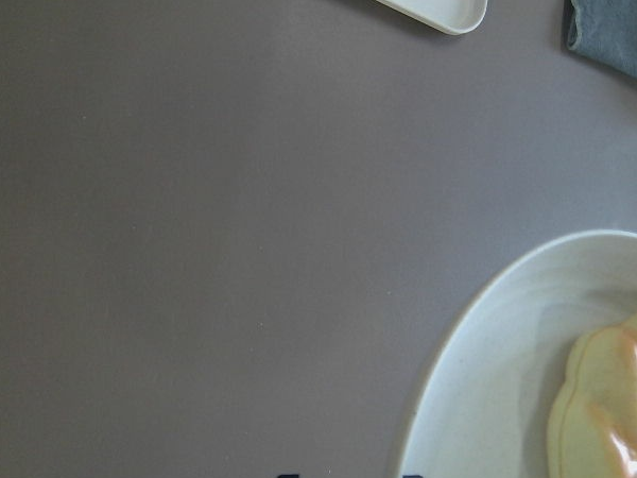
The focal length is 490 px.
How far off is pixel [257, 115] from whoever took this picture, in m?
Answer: Roughly 0.350 m.
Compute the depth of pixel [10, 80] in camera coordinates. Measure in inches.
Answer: Roughly 11.4 in from the viewpoint.
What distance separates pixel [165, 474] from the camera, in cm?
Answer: Roughly 32.1 cm from the viewpoint.
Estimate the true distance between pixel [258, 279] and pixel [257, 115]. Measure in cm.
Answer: They're about 11.7 cm apart.
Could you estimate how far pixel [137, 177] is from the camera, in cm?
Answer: Pixel [137, 177] sits about 31.7 cm away.
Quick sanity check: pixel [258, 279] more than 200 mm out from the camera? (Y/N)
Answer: Y
